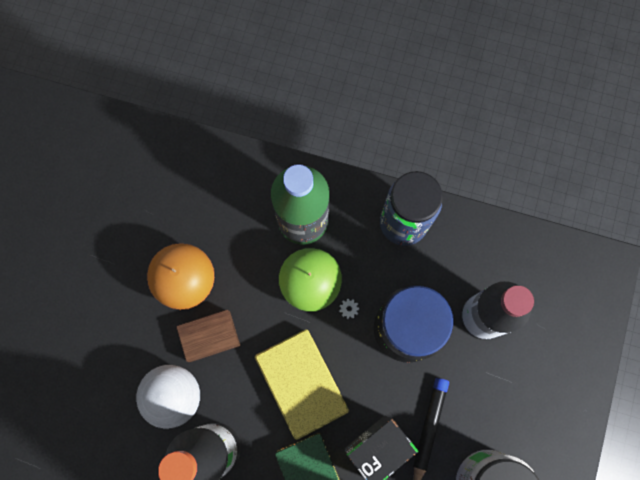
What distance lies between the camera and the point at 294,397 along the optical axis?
82.2 centimetres

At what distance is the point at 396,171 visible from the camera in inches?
61.91

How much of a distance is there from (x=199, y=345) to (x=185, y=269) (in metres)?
0.10

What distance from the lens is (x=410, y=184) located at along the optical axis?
0.77m

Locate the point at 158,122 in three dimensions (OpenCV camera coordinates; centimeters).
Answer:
(-21.2, -15.4, 92.0)

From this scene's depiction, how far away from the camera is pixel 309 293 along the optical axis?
807 mm

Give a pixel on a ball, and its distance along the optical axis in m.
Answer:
(168, 396), 0.776 m

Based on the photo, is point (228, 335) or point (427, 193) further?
point (228, 335)

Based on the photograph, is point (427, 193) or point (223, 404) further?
point (223, 404)

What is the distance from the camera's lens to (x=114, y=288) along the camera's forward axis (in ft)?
2.87

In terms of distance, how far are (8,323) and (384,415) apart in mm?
475

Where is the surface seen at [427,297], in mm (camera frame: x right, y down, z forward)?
(117, 63, 765)

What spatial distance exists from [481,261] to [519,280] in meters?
0.05

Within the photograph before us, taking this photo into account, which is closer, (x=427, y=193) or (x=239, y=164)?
(x=427, y=193)

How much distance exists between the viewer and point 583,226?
1545 mm

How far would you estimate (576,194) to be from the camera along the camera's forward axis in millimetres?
1560

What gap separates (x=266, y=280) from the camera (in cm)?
87.5

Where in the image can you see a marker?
(430, 428)

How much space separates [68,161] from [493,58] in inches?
42.33
